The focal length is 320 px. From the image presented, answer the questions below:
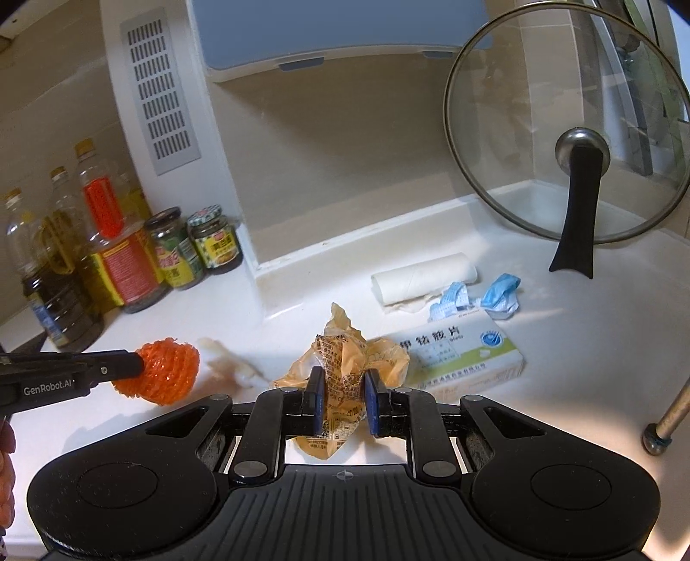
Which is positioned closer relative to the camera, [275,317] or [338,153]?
[338,153]

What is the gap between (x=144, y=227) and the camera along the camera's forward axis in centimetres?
42.0

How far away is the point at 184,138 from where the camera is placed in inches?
16.89

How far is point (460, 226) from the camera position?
0.421 m

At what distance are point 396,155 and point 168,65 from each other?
1.305 ft

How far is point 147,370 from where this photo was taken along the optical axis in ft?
0.688

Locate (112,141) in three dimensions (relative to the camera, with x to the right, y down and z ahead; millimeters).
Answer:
(-380, -259, 381)

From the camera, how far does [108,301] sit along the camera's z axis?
0.465m

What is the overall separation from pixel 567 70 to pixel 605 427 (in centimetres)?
46.7

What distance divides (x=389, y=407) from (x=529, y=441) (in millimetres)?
46

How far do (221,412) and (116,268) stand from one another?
45.6 centimetres

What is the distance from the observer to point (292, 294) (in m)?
0.365

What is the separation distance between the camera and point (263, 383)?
0.275 meters

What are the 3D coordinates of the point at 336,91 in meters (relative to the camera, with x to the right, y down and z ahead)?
(-0.008, -0.217, 0.288)

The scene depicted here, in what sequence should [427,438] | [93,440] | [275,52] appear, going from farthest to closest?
1. [93,440]
2. [275,52]
3. [427,438]

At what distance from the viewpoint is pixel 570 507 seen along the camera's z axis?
0.038 m

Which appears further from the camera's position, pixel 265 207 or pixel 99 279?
pixel 99 279

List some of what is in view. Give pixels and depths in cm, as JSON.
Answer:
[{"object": "flat white cardboard medicine box", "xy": [470, 350], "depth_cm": 23.4}, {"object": "crinkly amber plastic wrapper", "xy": [341, 358], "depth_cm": 14.4}]
